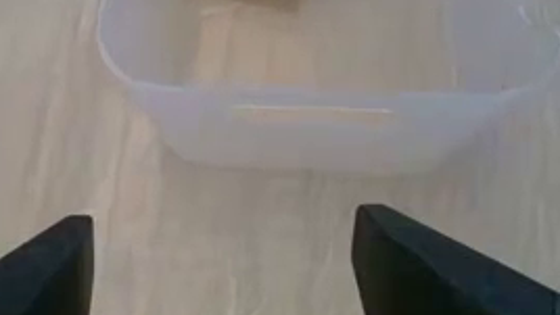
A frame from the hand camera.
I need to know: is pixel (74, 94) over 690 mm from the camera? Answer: nope
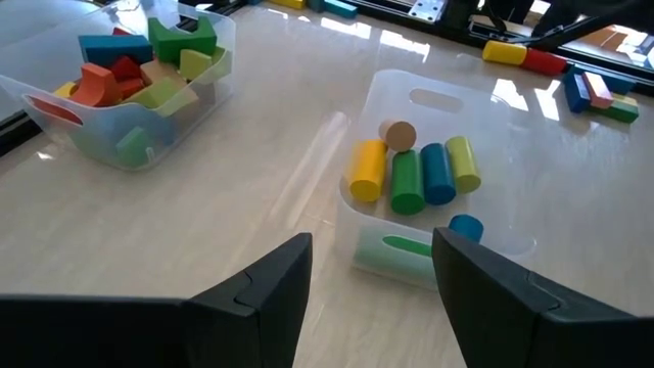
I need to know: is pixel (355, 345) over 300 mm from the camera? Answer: nope
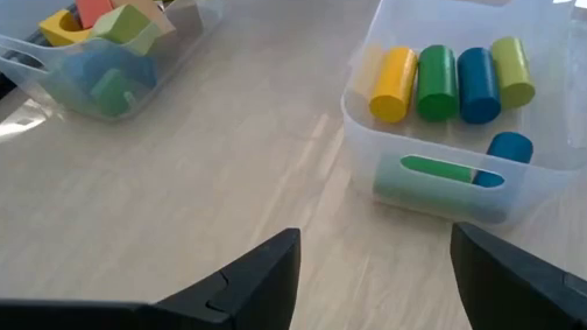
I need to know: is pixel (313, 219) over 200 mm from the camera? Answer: yep
